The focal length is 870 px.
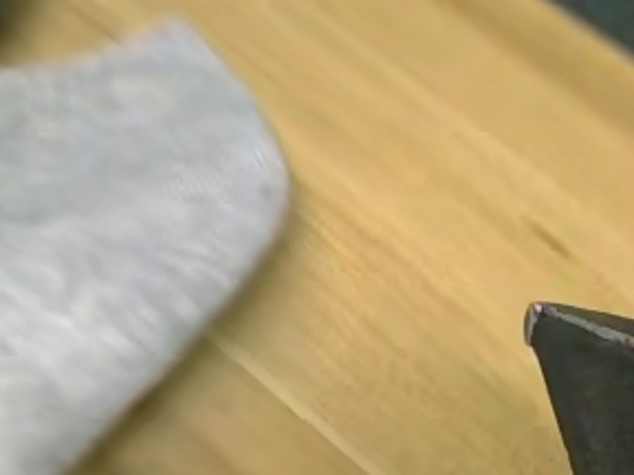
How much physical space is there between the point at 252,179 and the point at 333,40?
4.1 centimetres

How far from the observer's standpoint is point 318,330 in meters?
0.18

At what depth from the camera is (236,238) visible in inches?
7.16

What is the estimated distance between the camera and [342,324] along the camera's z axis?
0.601 ft

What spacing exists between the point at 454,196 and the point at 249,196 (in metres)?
0.04

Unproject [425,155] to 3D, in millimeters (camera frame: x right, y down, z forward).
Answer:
(23, -18, 198)

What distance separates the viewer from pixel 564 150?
20.2cm

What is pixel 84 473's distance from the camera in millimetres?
164

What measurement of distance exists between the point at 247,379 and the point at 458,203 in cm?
6.1

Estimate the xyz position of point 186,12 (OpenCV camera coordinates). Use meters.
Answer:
(-0.031, -0.053, 0.201)

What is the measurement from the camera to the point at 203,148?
188 millimetres

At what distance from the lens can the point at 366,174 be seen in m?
0.20

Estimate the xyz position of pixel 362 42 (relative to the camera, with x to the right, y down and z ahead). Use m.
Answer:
(0.010, -0.045, 0.204)

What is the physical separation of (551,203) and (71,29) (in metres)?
0.12

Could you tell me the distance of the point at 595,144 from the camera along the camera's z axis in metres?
0.20

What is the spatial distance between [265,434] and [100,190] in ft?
0.20

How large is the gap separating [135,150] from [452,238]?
7.1 cm

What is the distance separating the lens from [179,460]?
0.557ft
